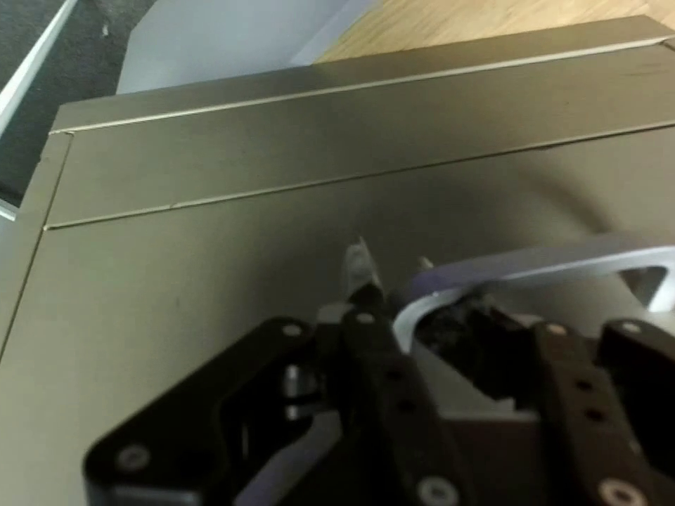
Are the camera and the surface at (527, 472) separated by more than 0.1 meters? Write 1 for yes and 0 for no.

0

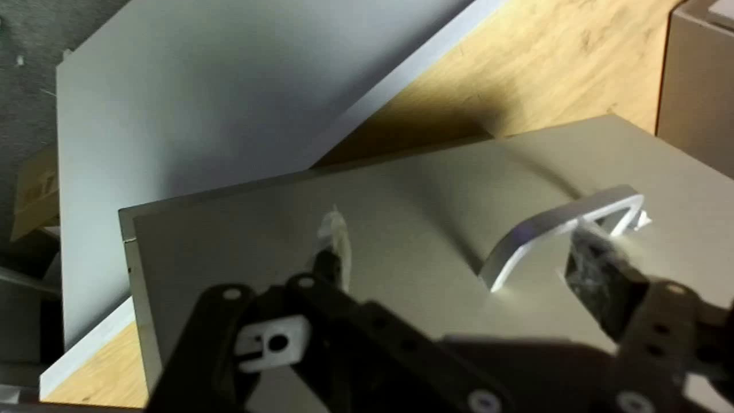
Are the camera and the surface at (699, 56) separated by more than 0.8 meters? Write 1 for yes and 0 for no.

0

